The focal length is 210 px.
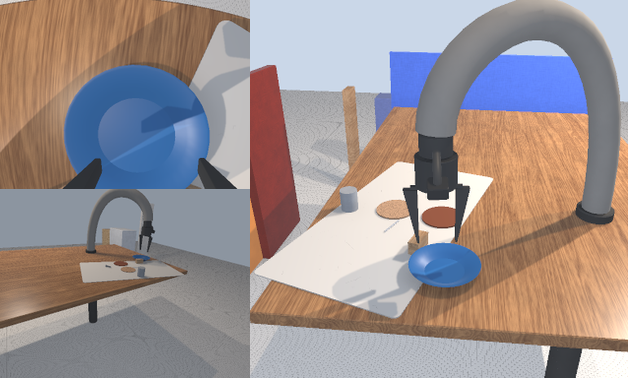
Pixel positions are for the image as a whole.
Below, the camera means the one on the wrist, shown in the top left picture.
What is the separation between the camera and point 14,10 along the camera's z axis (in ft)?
0.710

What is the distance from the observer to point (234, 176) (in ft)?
0.646

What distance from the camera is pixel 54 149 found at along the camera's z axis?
8.90 inches

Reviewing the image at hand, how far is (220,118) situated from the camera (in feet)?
0.636

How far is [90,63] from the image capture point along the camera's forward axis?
21.0cm
